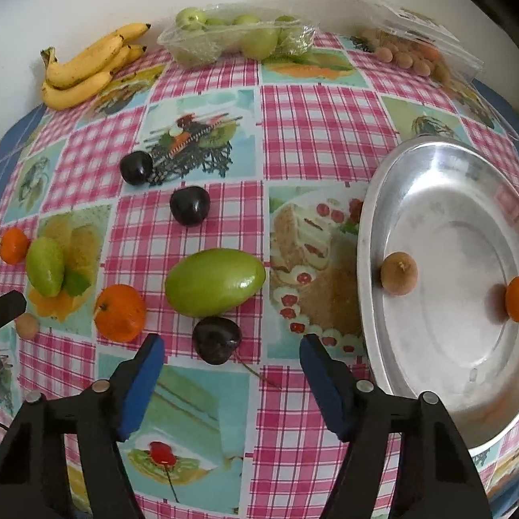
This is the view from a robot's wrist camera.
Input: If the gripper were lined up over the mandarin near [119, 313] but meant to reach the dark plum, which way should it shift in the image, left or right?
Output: Right
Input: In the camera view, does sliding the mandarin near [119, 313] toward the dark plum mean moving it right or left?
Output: Right
